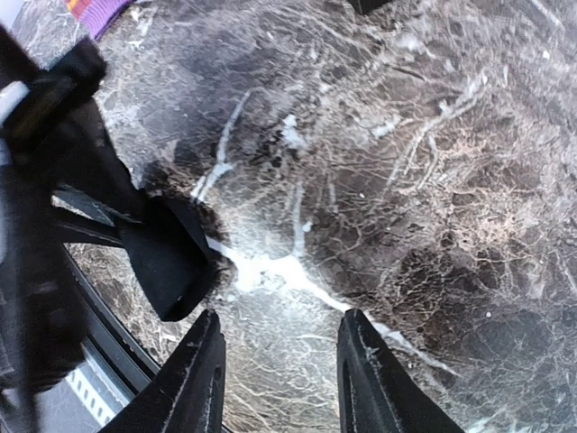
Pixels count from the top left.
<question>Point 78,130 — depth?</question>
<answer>The camera is 0.097 metres from point 78,130.</answer>
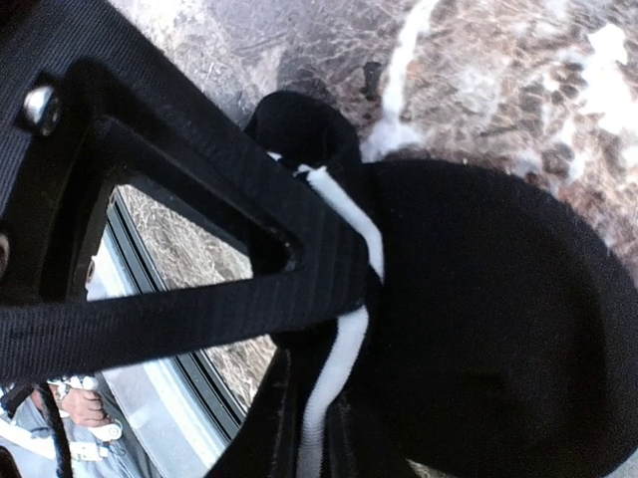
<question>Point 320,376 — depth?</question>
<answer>The camera is 0.064 metres from point 320,376.</answer>
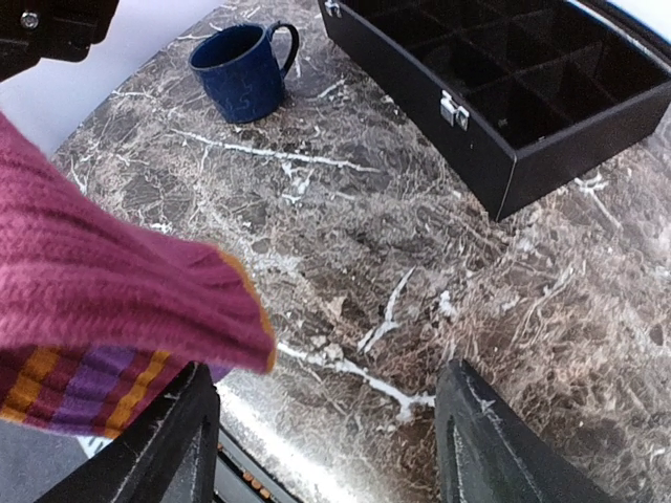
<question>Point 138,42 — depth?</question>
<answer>The camera is 0.543 metres from point 138,42.</answer>
